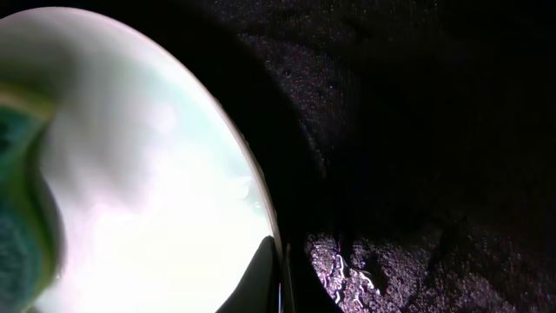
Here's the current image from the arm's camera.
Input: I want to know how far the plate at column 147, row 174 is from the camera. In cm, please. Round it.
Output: 12
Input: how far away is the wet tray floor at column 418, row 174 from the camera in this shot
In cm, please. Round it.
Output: 9
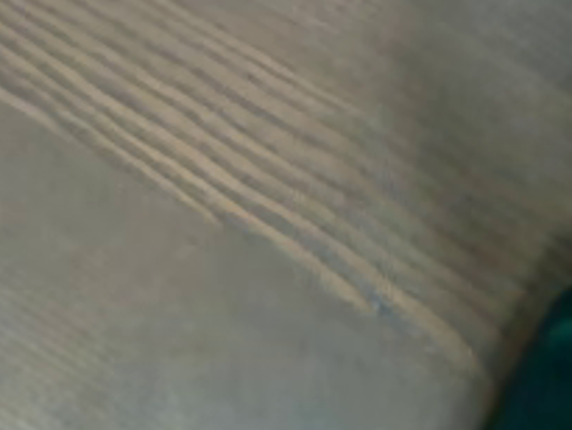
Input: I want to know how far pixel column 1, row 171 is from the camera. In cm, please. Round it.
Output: 42
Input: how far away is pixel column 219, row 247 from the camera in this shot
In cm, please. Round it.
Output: 41
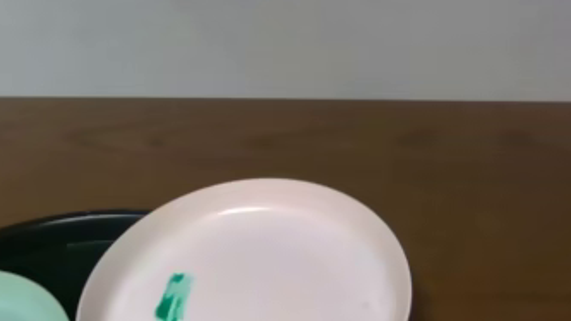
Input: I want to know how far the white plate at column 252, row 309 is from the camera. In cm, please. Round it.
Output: 31
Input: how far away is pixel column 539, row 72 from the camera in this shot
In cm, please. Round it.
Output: 57
